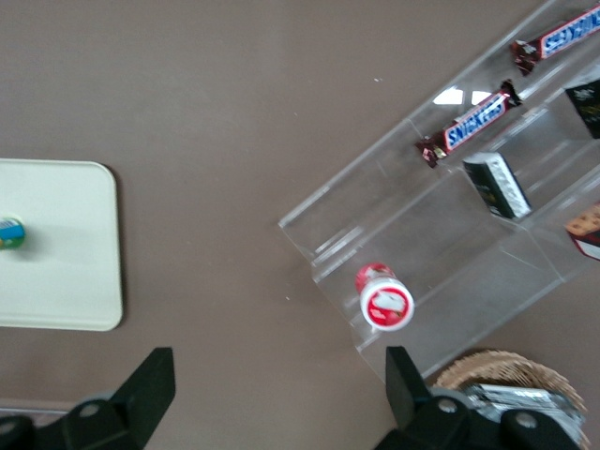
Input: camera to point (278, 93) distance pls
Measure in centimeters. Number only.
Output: 51.5
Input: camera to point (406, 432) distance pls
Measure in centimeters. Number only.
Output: 8.0
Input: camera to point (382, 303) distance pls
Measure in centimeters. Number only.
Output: 38.3
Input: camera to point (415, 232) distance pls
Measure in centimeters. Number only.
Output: 54.0
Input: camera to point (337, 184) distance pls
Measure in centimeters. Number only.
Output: 53.3
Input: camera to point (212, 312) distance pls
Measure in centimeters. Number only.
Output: 57.2
